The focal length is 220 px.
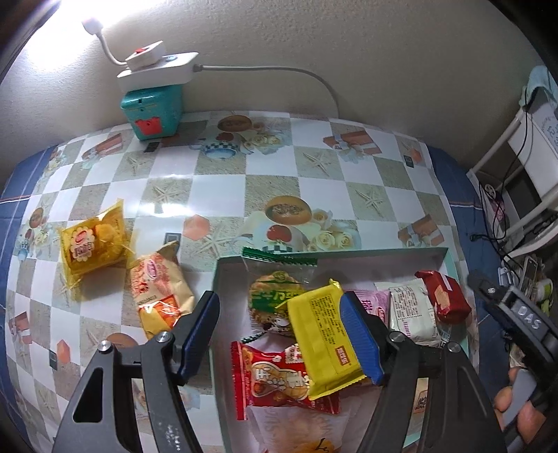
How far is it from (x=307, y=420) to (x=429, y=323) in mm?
143

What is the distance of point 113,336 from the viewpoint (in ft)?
0.52

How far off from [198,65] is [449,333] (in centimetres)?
45.4

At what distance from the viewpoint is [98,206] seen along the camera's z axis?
0.698 feet

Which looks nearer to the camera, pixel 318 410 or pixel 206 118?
pixel 318 410

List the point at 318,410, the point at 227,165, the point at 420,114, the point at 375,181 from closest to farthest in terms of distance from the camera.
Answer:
the point at 318,410 < the point at 227,165 < the point at 375,181 < the point at 420,114

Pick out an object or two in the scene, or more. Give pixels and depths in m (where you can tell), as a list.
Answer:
- teal-rimmed box [384,256]: 0.217 m
- green cracker packet [276,300]: 0.173 m
- orange-beige packet [160,293]: 0.156 m
- yellow cake packet [92,240]
- red packet [276,380]: 0.136 m
- teal tin [153,112]: 0.220 m

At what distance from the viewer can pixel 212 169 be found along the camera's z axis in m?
0.26

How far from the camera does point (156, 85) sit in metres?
0.19

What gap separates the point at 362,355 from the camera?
0.08 meters

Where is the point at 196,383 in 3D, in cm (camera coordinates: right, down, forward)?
(-7.7, 13.4, 15.7)

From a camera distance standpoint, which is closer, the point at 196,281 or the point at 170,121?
the point at 196,281

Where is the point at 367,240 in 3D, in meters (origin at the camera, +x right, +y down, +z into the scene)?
(0.107, 0.001, 0.243)

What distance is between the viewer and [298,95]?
0.981 feet

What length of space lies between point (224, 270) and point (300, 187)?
140 mm

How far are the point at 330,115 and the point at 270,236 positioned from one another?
26.7cm

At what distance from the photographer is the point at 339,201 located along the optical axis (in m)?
0.26

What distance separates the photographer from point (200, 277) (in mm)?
200
